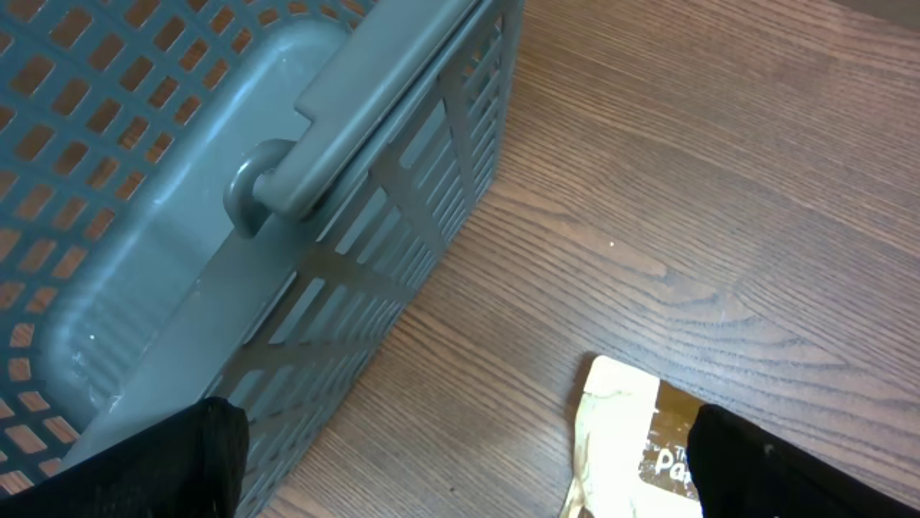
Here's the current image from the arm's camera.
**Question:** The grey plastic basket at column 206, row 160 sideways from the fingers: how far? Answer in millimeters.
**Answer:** That's 214 mm left.

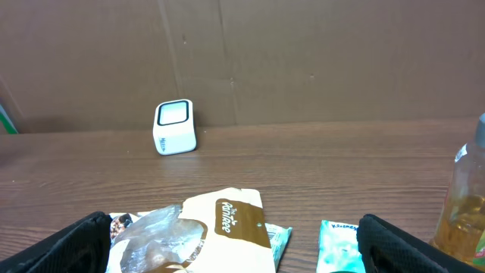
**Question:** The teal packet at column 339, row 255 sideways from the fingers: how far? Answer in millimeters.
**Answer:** That's 100 mm right.

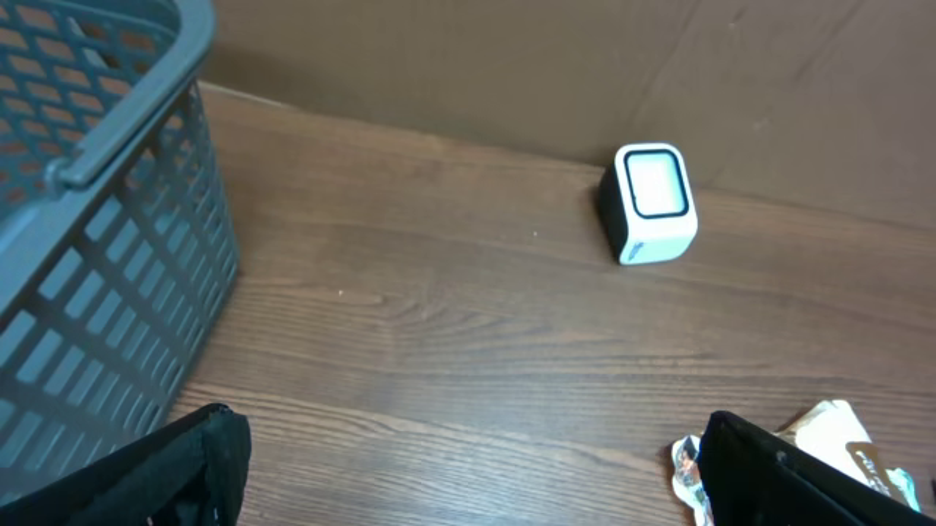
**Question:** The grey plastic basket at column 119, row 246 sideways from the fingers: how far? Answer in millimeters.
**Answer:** That's 201 mm left.

